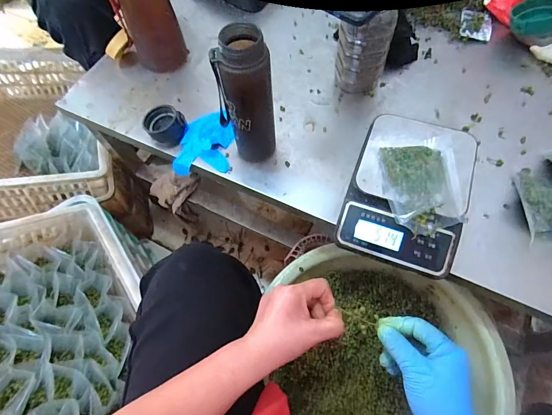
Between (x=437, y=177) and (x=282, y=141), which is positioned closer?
(x=437, y=177)

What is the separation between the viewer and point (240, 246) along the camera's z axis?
36.79 inches

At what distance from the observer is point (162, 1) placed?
22.09 inches

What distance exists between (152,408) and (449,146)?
462mm

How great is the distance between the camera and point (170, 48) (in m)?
0.618

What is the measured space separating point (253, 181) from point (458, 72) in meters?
0.425

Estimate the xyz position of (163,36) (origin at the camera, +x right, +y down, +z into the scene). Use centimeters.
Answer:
(-20.3, -30.8, 59.8)

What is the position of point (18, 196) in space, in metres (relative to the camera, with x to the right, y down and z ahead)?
(-0.561, -0.023, 0.724)

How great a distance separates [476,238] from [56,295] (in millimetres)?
691

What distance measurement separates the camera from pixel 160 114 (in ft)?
1.808

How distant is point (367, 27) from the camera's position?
487 millimetres

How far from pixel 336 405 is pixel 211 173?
399 mm

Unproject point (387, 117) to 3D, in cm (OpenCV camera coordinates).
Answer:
(16.6, -13.4, 49.7)

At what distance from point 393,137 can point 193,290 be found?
0.346 m

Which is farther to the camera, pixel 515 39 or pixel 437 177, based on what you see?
pixel 515 39

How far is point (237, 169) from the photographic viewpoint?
0.529 metres

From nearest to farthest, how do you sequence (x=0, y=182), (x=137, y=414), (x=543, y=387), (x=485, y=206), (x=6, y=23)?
1. (x=137, y=414)
2. (x=485, y=206)
3. (x=0, y=182)
4. (x=543, y=387)
5. (x=6, y=23)

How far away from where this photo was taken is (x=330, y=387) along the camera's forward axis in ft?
1.652

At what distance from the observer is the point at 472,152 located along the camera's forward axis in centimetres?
45.7

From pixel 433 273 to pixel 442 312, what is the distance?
0.200 m

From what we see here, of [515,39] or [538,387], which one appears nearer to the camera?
[515,39]

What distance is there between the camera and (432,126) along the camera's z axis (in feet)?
1.585

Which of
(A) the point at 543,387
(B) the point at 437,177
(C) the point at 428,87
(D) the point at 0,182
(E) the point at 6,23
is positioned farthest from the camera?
(E) the point at 6,23
